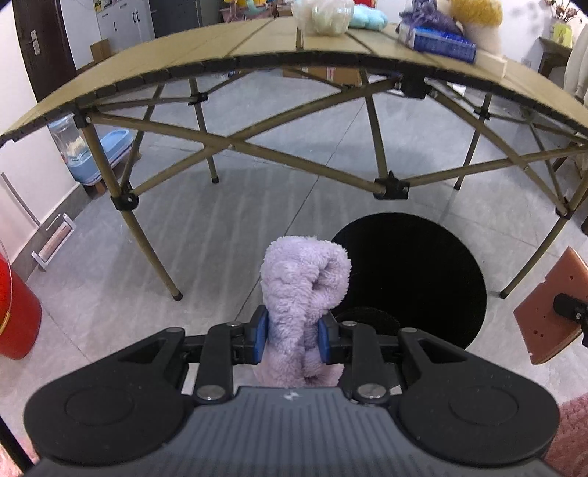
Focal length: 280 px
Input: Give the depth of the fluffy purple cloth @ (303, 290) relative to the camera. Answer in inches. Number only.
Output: 5.0
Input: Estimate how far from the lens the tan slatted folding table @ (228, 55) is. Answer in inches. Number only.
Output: 7.0
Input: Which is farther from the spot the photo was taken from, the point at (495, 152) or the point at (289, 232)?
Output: point at (495, 152)
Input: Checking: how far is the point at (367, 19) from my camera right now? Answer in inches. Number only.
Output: 11.5
